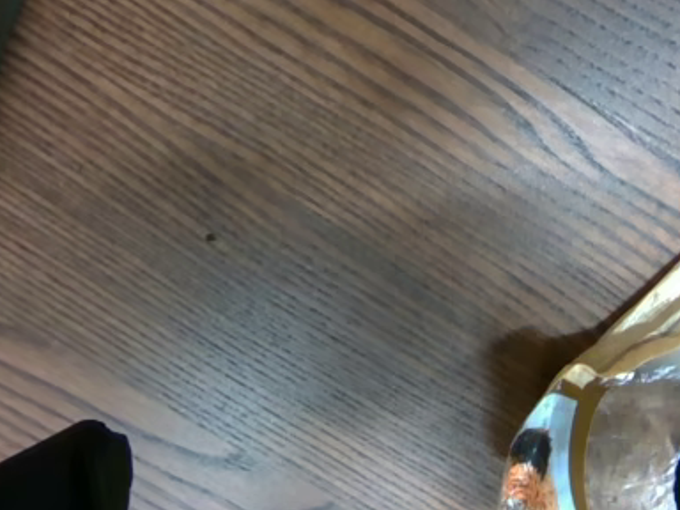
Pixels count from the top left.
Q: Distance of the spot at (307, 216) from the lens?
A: 19 cm
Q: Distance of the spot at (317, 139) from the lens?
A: 18 cm
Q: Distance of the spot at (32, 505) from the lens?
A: 8 cm
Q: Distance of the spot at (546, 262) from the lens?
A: 18 cm
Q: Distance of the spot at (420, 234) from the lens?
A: 19 cm
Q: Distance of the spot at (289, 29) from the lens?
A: 18 cm
